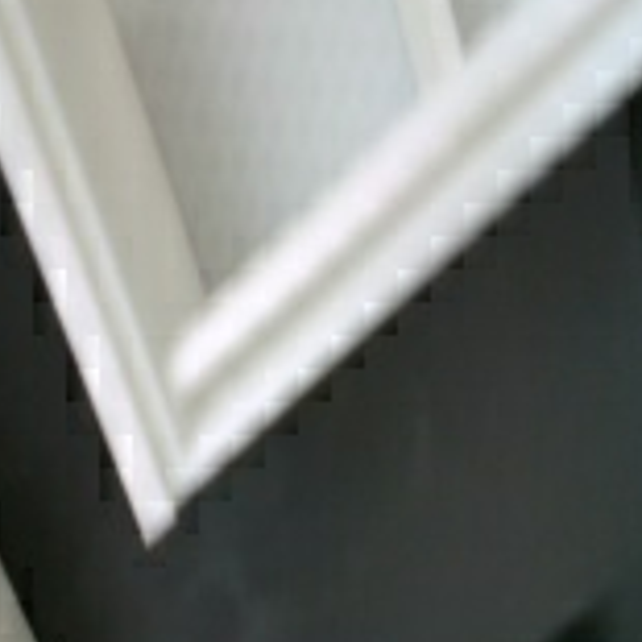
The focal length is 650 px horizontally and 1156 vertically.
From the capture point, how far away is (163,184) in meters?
0.165

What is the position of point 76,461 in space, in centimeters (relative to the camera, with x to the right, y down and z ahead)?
(-7.0, 2.3, 18.3)

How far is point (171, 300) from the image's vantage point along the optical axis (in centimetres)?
14.3

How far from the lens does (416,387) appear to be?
18.4 cm

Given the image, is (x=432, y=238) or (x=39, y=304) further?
(x=39, y=304)

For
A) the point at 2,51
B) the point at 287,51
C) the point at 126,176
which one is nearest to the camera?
the point at 2,51

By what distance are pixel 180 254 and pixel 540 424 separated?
0.104 meters

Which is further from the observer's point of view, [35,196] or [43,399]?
[43,399]

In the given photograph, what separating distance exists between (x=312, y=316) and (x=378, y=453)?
0.071m

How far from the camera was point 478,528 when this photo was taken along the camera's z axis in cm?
19.3

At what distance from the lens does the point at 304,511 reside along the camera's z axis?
18.9cm

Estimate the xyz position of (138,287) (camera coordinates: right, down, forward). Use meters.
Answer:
(-0.035, -0.004, 0.124)

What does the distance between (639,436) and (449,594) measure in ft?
0.191

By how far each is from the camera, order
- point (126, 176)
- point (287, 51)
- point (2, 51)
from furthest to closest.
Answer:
1. point (287, 51)
2. point (126, 176)
3. point (2, 51)

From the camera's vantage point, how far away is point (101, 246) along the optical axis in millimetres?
115

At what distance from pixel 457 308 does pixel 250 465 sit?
6.3 centimetres

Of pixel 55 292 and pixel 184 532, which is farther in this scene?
pixel 184 532

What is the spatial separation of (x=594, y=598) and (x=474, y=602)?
0.035 metres

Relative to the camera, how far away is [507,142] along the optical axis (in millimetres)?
118

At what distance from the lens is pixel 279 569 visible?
19.2 cm

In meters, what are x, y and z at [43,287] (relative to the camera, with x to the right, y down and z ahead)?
(-0.075, -0.005, 0.173)

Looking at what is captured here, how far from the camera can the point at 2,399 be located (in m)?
0.178

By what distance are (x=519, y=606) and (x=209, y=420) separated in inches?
4.56
